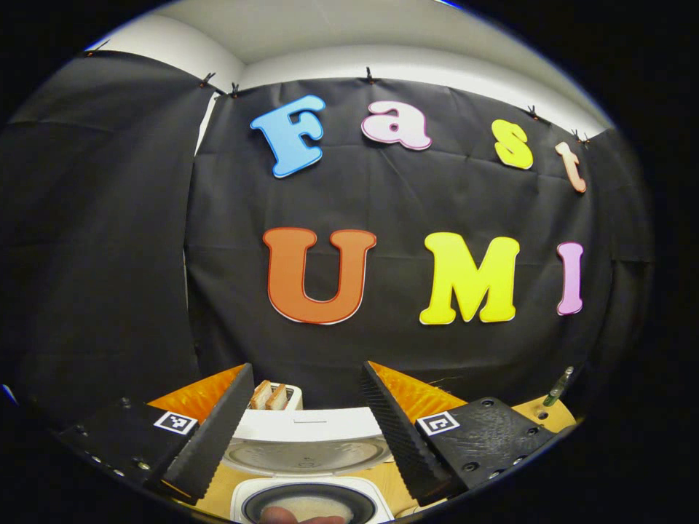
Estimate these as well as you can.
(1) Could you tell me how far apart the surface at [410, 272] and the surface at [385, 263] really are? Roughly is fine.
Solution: 7 cm
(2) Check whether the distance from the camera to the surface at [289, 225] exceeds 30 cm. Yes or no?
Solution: yes
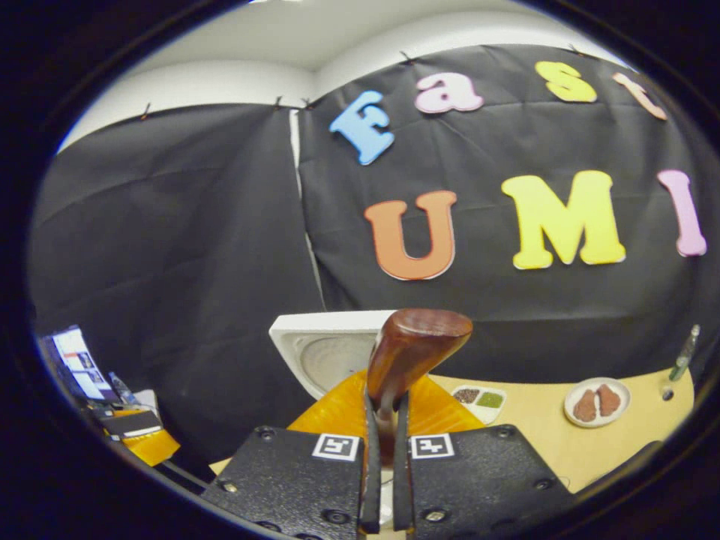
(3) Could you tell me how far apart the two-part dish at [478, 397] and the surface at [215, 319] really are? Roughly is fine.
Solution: 100 cm
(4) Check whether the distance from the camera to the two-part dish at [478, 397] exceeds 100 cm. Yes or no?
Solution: no
